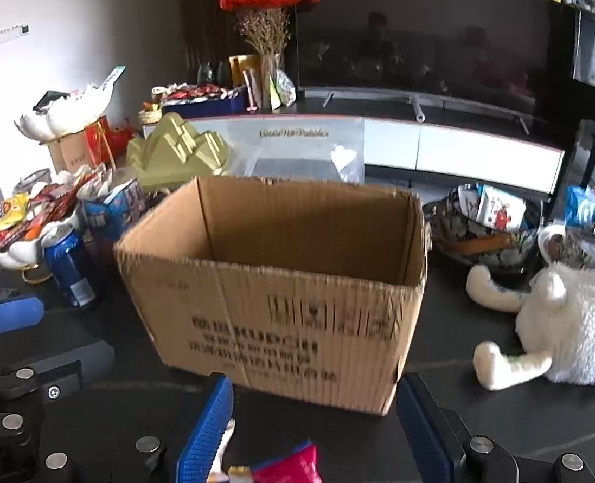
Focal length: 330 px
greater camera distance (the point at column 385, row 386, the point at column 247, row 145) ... the point at column 247, row 145
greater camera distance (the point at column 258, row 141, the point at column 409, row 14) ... the point at column 409, row 14
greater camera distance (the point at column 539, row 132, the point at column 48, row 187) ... the point at column 539, row 132
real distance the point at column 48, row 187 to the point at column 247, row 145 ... 42 centimetres
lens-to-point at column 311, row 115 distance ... 130 centimetres
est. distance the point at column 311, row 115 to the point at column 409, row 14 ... 68 centimetres
